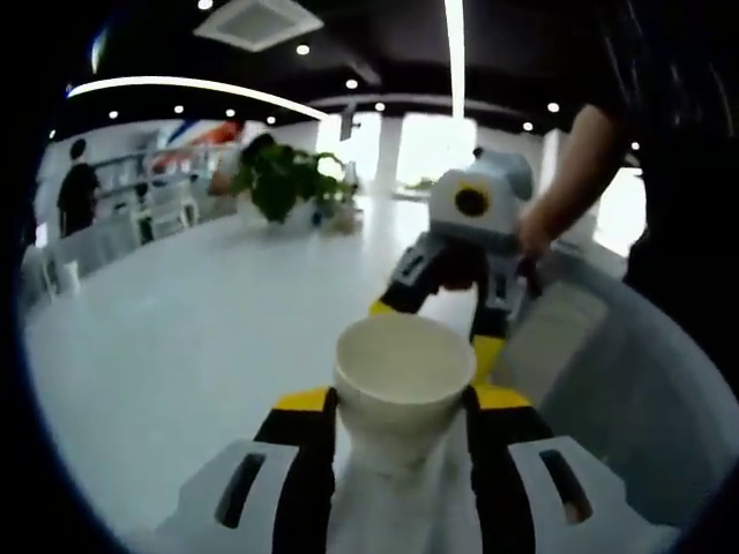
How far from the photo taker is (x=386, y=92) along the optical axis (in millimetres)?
3791

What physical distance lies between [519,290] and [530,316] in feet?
0.53

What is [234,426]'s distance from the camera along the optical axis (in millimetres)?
162

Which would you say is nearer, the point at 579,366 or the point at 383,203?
the point at 579,366

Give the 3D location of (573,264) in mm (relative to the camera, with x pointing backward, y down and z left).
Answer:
(-262, -26, -233)

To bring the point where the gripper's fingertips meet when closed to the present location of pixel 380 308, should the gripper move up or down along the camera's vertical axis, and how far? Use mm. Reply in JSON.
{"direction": "up", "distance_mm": 32}

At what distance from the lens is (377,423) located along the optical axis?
9.7cm

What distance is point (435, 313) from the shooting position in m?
0.39

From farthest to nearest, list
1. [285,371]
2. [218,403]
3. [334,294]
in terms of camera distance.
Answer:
[334,294] > [285,371] > [218,403]

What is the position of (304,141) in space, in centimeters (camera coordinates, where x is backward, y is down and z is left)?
(-495.4, -347.8, 223.8)

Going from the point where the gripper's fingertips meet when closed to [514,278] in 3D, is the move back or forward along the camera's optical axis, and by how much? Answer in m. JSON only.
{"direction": "forward", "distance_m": 0.058}

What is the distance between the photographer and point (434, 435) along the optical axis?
0.348ft

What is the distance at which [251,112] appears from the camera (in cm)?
390.8

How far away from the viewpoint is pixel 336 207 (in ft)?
2.52

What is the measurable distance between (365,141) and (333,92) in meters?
1.40

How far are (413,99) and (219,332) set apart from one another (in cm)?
515.6

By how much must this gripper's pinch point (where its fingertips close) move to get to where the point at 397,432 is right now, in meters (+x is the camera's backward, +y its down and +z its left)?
(0.027, 0.017, -0.003)

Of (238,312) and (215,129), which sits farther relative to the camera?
(215,129)

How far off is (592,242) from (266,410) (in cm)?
320.9

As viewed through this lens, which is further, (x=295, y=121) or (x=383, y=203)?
(x=295, y=121)

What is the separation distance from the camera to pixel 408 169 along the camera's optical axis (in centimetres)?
493.5

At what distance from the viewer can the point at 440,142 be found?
4.63 meters

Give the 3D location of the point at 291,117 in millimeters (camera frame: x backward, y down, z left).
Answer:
(-4707, -4192, 2626)

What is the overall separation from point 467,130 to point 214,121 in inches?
216.17

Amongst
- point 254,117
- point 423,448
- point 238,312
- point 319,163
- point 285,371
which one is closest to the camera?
point 423,448

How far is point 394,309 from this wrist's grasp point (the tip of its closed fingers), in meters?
0.07

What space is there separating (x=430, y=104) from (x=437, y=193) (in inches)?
222.00
